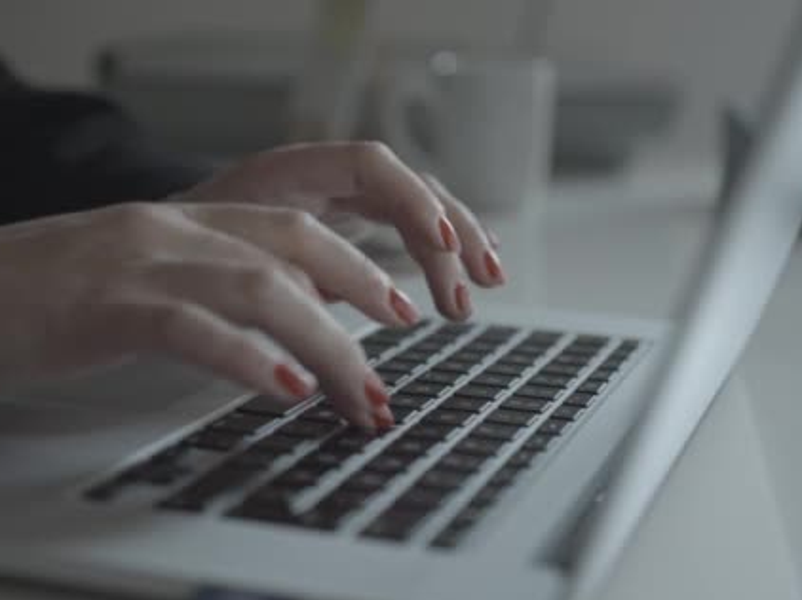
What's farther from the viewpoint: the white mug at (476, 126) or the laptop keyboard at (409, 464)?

the white mug

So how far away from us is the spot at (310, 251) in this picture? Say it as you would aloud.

six hundred seventy-eight millimetres

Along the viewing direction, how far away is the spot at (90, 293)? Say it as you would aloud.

six hundred thirty-four millimetres

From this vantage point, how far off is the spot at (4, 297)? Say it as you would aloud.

six hundred thirty-eight millimetres

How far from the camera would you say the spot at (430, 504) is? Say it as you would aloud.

five hundred seventy-three millimetres

